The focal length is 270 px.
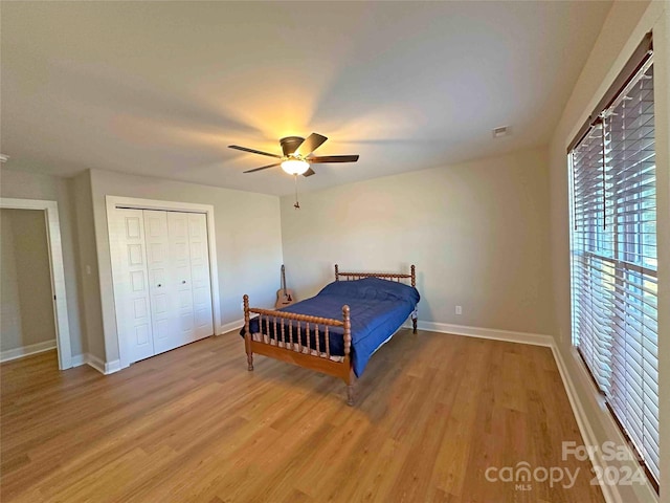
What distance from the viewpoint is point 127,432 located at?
219cm

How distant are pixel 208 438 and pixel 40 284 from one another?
421 cm

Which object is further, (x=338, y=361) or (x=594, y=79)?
(x=338, y=361)

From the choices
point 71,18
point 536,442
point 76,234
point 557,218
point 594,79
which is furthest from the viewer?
point 76,234

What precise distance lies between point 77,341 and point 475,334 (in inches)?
209

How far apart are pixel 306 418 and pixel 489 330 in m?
2.75

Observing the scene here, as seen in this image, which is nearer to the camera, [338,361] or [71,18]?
[71,18]

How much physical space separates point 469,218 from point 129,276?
4542 millimetres

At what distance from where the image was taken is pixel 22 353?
3.89m

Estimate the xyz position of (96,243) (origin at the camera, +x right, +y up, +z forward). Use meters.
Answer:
(-2.81, 0.09, 3.24)

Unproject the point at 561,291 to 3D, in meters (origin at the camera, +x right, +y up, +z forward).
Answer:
(2.24, -0.40, 2.71)

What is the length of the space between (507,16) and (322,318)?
2532mm

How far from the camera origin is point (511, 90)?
1884 millimetres

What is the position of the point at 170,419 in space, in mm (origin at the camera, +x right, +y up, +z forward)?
(-1398, -1424, 2324)

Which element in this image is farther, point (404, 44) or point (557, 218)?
point (557, 218)

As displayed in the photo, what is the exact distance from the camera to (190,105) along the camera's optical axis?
1.88m

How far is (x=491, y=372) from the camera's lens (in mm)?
2814

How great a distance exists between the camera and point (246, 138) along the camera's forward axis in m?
2.48

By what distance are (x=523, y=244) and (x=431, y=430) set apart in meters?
2.59

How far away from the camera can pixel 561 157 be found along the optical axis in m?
2.48

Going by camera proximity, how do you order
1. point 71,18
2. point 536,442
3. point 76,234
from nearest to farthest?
1. point 71,18
2. point 536,442
3. point 76,234

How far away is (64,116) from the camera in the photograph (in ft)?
6.44

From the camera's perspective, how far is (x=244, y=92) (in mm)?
1755
